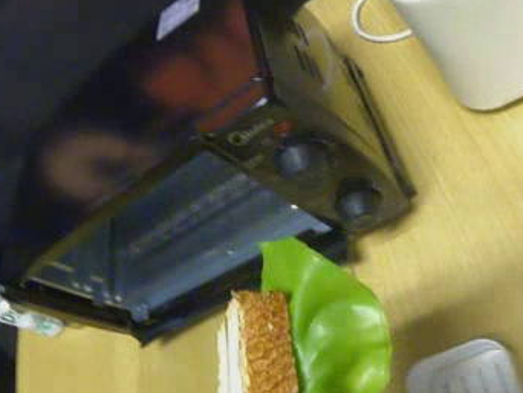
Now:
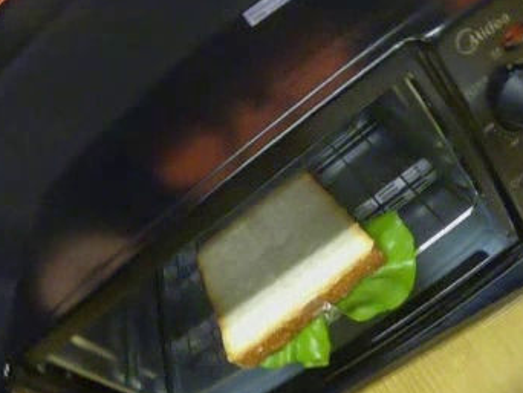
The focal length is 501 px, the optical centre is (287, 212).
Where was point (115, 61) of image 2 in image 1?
[96, 1]
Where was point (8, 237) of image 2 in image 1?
[19, 136]
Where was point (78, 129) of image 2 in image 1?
[70, 54]
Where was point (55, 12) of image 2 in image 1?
out of view
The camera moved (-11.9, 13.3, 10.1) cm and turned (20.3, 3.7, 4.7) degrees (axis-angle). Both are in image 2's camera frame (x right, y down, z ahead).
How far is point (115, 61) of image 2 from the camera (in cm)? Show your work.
Same point in image 1: (96, 1)
Lens distortion: too large to triangulate
Depth ≈ 59.4 cm
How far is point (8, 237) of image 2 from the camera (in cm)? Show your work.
Same point in image 1: (19, 136)
Lens distortion: too large to triangulate
Depth ≈ 72.5 cm
